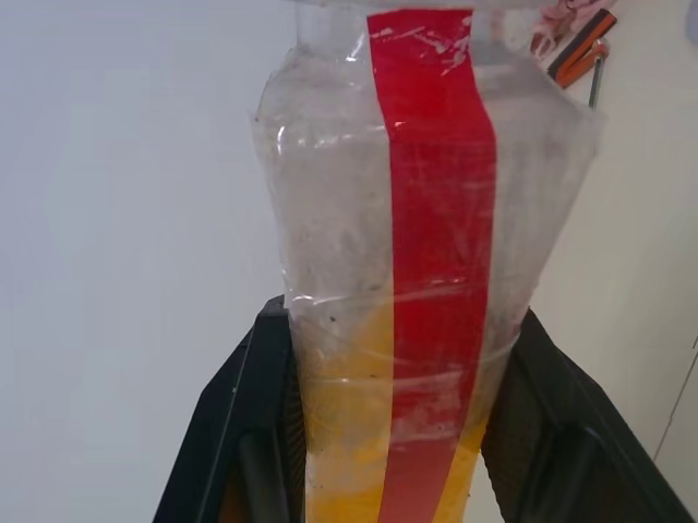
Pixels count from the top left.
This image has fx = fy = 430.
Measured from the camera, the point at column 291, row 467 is 66mm away.
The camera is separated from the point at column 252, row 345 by 69mm.
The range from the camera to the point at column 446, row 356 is 64mm.
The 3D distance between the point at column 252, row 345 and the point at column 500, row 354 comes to 39mm.
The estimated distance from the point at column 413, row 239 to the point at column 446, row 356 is 19mm.
